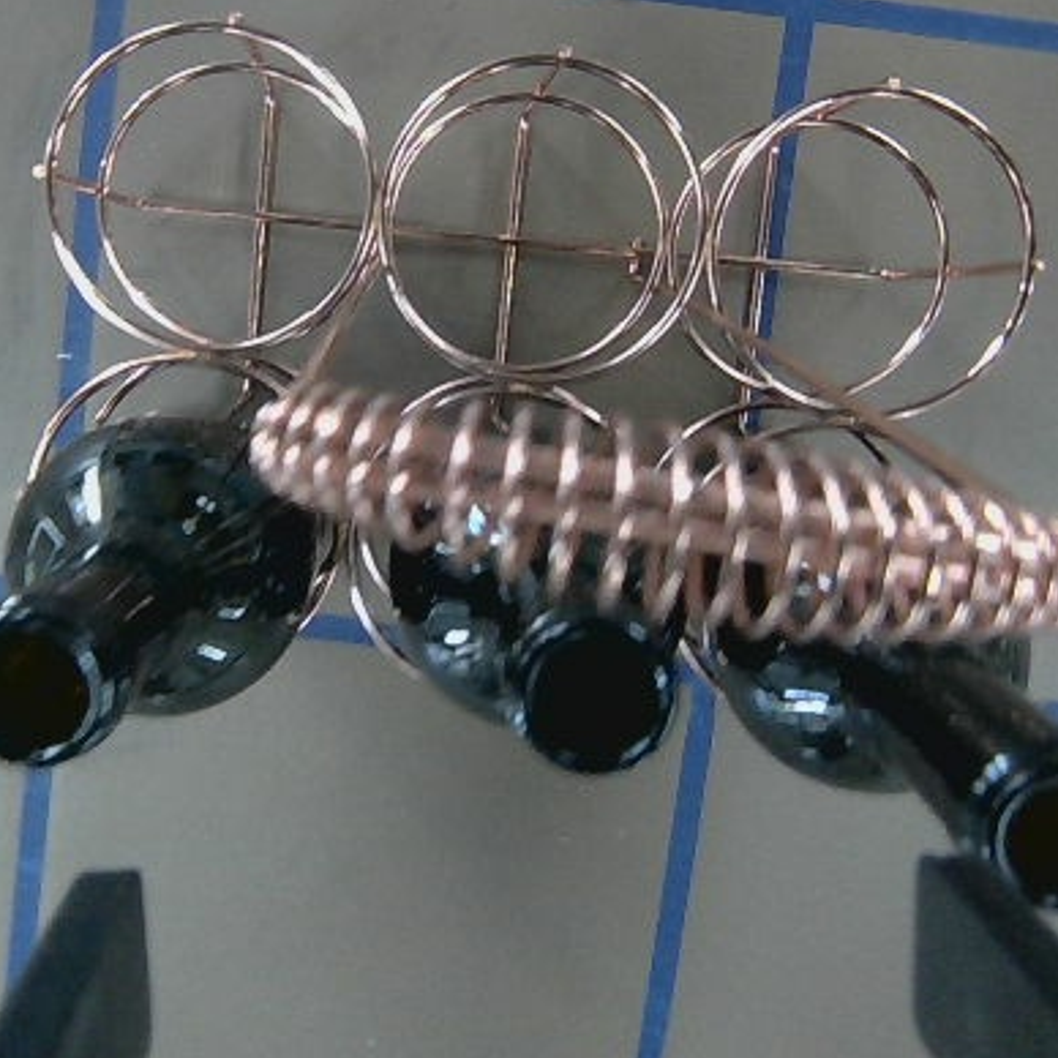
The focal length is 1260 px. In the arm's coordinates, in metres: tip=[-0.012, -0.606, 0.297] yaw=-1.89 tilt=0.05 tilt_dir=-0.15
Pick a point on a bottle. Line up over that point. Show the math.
Bottle: at (159, 573)
Where the gripper would land: (489, 659)
Offset right in the picture ≈ -0.065 m
Offset up in the picture ≈ 0.027 m
Picture right, in the arm's axes = (cos(yaw), sin(yaw)) = (cos(-1.89), sin(-1.89)) = (-0.314, -0.949)
Picture up, in the arm's axes = (-sin(yaw), cos(yaw)) = (0.949, -0.314)
Move = offset right · picture right + offset up · picture up = -0.065 · (-0.314, -0.949) + 0.027 · (0.949, -0.314) = (0.046, 0.053) m
Target = tip + move = (-0.012, -0.606) + (0.046, 0.053) = (0.034, -0.553) m
Distance to move = √(0.046² + 0.053²) = 0.070 m
Lined up before the move (within 0.02 m)? 0.070 ≥ 0.02, so no
